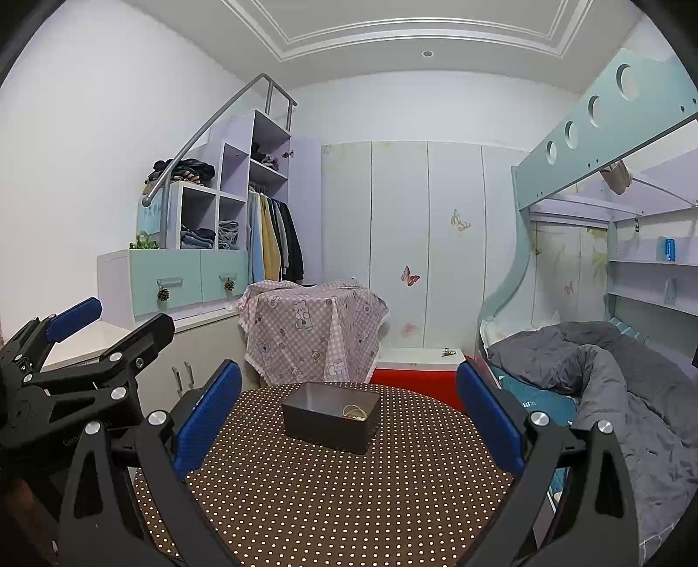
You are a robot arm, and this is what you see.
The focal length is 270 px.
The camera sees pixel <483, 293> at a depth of 63.6in.
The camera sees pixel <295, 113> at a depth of 72.2in.
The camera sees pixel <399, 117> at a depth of 64.8in.
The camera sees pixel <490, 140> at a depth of 58.9in.
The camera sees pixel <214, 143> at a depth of 44.3in.
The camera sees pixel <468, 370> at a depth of 4.2in.
